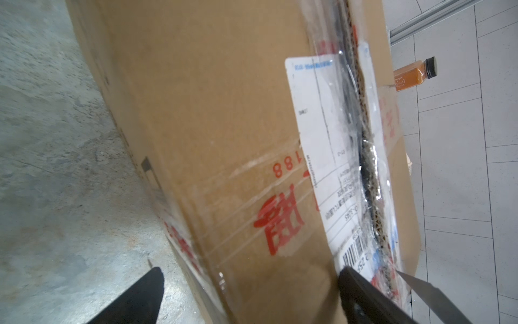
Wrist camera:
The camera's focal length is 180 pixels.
what's the x/y/z offset of the white label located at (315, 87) from the fingertips in m? camera axes: x right, y down, z forward 0.033, -0.090, -0.007
Report the 3D vector pointing from the gripper's fingertips to the printed barcode. Axes: x right, y down, z forward. Units: m. 0.062, -0.011, 0.009
